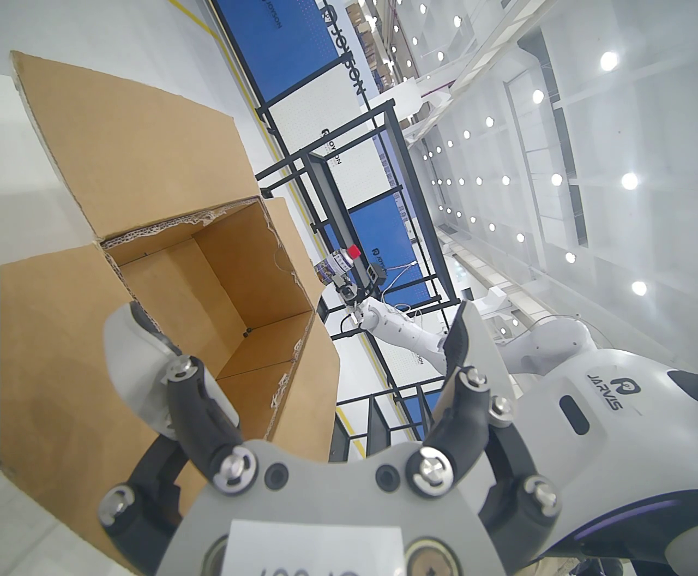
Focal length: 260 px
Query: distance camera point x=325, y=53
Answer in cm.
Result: 253.7 cm
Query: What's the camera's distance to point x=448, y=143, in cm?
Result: 566.8 cm
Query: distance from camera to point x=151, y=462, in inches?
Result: 3.0 in
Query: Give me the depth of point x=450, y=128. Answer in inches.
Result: 214.8 in
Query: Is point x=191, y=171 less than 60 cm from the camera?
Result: yep
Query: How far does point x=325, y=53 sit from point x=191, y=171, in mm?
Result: 3237 mm
